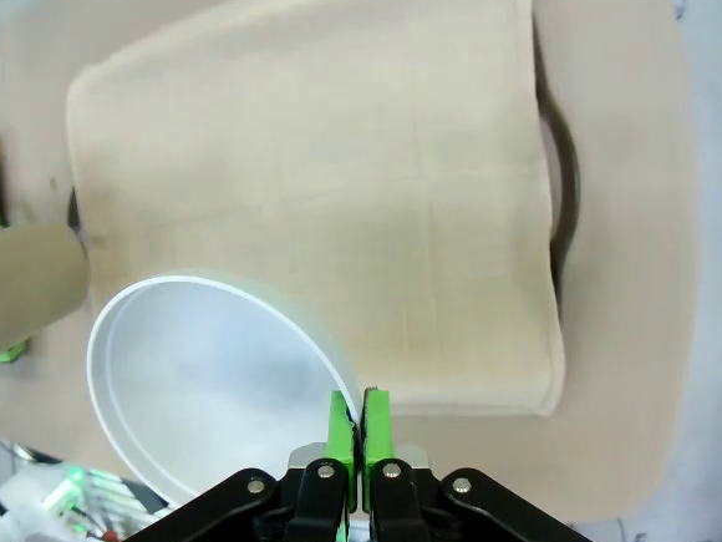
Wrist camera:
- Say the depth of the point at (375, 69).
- Approximately 11.7 inches.
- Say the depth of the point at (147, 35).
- Approximately 13.3 inches.
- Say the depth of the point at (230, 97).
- Approximately 12.8 inches.
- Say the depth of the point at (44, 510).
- Approximately 24.4 inches.
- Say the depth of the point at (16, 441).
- Approximately 20.7 inches.
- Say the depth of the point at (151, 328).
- Approximately 6.4 inches.
